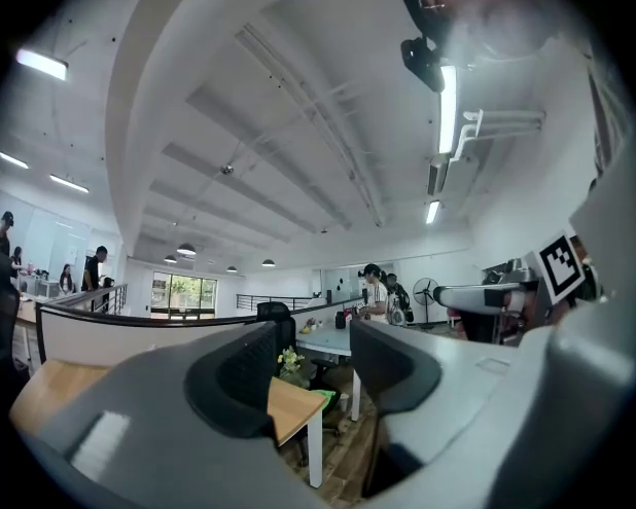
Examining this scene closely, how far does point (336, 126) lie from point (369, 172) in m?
1.329

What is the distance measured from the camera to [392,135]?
1993 mm

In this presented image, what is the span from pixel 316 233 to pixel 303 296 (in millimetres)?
2674

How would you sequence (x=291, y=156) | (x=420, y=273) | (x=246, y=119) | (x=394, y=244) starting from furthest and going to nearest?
(x=394, y=244) → (x=420, y=273) → (x=291, y=156) → (x=246, y=119)

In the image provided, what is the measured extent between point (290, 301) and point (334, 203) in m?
4.342

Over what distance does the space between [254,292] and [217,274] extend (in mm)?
1820

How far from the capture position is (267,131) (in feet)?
6.726

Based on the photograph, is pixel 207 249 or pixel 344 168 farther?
pixel 207 249

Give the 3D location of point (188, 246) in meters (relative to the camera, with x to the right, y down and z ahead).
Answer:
(-3.369, -0.188, 3.366)

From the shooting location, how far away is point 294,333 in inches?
54.10

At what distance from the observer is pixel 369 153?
2453 mm

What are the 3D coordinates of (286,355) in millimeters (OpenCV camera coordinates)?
(-259, 842, 1158)

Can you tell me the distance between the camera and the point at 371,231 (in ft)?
18.239

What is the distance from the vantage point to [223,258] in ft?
20.900

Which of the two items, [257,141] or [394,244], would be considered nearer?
[257,141]

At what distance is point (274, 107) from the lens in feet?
5.423

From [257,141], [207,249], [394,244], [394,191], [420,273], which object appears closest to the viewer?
[257,141]

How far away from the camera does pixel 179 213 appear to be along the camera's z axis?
396.8 centimetres

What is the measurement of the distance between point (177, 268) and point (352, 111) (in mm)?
7466

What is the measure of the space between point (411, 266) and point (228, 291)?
7.181 m

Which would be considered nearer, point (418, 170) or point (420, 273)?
point (418, 170)

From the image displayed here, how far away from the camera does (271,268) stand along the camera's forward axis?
22.549ft

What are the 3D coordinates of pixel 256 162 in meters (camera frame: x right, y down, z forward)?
(-1.076, -1.604, 2.369)
